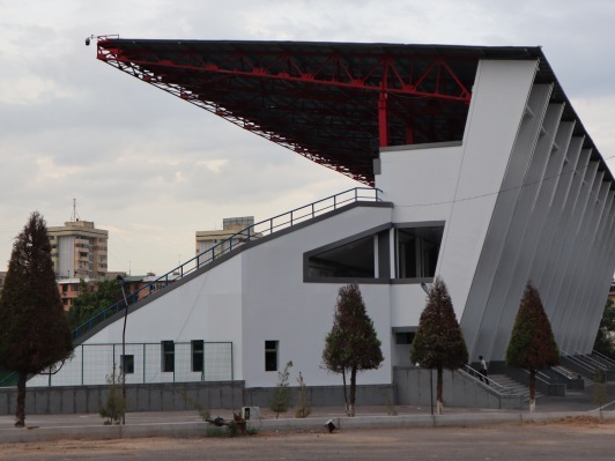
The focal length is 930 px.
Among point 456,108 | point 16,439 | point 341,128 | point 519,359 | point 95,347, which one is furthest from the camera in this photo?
point 341,128

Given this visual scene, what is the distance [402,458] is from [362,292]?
61.6 ft

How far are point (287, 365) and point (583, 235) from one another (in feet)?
91.1

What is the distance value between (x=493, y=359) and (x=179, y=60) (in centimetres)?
2073

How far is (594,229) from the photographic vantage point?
195 feet

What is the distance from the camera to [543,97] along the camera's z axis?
38593mm

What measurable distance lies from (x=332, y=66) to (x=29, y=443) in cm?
2410

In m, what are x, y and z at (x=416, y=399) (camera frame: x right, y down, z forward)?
(4.42, 6.83, 37.65)

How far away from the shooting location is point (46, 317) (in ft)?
90.4

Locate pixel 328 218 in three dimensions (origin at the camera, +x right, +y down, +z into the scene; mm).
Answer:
(880, -476, 38287)

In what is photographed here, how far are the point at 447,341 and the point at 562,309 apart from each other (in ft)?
93.3

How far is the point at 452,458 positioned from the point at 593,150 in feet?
116

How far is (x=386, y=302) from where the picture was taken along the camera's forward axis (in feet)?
127

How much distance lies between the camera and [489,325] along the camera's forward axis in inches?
1668

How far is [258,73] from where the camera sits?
4199cm

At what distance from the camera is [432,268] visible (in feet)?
155

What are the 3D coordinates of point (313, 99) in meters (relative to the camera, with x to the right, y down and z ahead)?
(0.32, -6.52, 46.41)

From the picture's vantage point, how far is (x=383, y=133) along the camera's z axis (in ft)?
131

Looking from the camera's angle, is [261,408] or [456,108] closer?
[261,408]

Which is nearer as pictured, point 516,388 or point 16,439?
point 16,439

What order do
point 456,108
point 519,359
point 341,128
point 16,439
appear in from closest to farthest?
1. point 16,439
2. point 519,359
3. point 456,108
4. point 341,128

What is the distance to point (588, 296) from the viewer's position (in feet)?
216

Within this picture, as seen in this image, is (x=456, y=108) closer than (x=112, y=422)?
No
